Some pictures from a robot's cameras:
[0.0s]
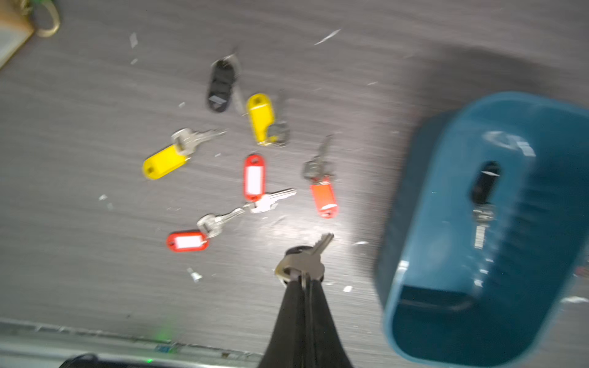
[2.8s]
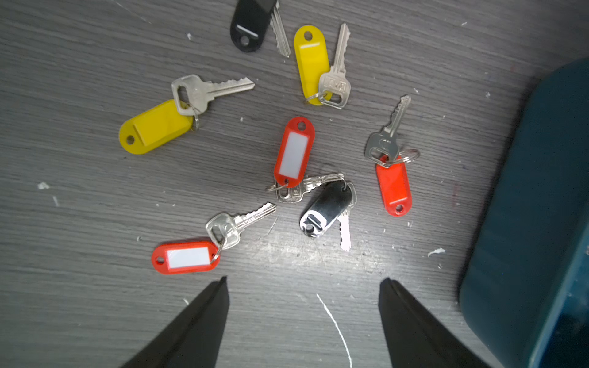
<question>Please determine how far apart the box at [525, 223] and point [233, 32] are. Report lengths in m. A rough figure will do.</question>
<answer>0.23 meters</answer>
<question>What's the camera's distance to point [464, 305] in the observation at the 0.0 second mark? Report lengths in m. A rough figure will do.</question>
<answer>0.26 meters</answer>
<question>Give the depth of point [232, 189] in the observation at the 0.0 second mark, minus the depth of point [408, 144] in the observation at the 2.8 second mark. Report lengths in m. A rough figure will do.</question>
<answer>0.07 meters</answer>
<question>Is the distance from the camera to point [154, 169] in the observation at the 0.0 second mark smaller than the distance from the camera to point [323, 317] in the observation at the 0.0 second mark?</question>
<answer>no</answer>
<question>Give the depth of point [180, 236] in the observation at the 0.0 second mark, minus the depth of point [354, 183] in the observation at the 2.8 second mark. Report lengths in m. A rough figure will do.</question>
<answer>0.08 meters</answer>
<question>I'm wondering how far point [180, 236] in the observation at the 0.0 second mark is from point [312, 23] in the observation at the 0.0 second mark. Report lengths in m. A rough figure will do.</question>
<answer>0.25 meters</answer>
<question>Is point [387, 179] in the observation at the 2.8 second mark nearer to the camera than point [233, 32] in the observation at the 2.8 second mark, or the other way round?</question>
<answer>point [233, 32] in the observation at the 2.8 second mark</answer>
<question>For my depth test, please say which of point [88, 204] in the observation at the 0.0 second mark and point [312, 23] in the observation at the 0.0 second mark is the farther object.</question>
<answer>point [88, 204] in the observation at the 0.0 second mark</answer>
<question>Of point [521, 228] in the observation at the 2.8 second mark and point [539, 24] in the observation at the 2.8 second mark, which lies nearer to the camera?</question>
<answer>point [521, 228] in the observation at the 2.8 second mark</answer>
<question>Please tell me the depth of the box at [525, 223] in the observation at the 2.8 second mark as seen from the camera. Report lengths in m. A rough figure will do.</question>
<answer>0.14 meters</answer>
